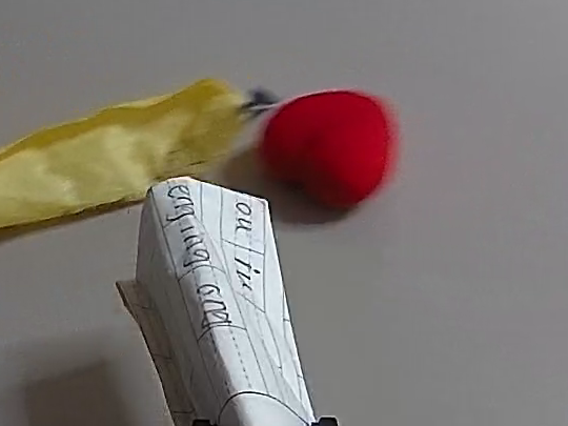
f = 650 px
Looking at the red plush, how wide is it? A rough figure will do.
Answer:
~5cm.
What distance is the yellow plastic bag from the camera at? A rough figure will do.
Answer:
~23cm.
